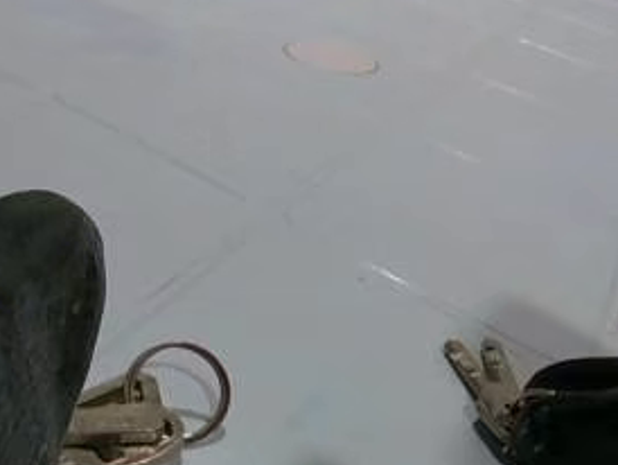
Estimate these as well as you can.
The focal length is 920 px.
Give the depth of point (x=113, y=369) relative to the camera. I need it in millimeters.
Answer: Estimated at 215 millimeters.
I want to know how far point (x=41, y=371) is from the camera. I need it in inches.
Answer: Looks like 3.3 inches.
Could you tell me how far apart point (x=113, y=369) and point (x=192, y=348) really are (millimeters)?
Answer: My estimate is 20 millimeters.
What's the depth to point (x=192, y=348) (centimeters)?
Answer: That's 22.4 centimeters.
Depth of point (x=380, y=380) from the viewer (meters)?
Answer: I'd say 0.231 meters.
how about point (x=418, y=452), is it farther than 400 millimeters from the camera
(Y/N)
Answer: N.
